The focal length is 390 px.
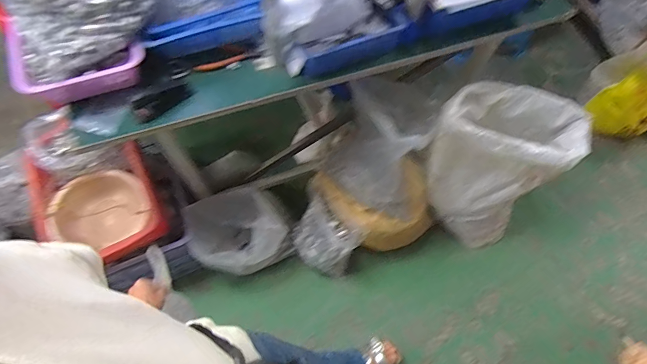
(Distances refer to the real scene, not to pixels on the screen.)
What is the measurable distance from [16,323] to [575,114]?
1.266m

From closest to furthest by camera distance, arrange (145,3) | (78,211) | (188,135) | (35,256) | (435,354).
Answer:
(35,256) → (145,3) → (78,211) → (435,354) → (188,135)

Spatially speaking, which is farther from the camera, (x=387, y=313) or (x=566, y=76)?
(x=566, y=76)

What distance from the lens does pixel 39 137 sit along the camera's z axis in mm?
1092

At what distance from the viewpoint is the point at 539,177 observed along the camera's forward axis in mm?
1090

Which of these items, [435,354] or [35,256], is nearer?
[35,256]

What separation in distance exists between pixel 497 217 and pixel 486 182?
0.249m

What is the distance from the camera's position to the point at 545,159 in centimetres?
101.7

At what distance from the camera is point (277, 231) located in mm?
1216

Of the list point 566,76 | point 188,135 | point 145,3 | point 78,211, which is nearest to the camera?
point 145,3

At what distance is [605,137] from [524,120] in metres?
0.853

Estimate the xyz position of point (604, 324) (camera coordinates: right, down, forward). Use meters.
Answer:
(0.986, 0.501, 1.357)

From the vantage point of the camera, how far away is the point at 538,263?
142.7 cm

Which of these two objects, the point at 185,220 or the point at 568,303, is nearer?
the point at 185,220

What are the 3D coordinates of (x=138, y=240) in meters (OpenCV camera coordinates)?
(-0.491, 0.154, 1.025)

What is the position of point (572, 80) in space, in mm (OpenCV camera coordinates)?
(1190, -487, 1850)

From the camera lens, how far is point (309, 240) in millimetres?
1285

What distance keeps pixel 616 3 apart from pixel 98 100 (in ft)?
6.354

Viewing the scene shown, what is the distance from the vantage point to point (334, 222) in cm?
129.7

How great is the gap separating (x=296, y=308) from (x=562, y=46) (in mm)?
1717

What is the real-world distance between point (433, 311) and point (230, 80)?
39.66 inches

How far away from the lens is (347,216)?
4.105ft

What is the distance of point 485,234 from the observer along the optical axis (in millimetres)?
1410
